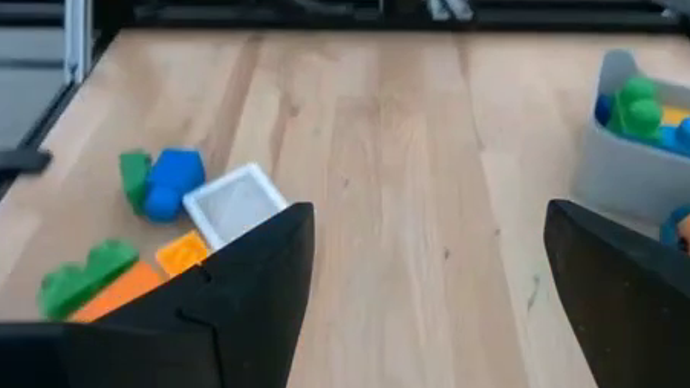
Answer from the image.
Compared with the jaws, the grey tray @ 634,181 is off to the right.
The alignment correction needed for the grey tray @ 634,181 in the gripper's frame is 19cm right and 11cm down.
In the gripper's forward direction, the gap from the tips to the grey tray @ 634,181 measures 25cm.
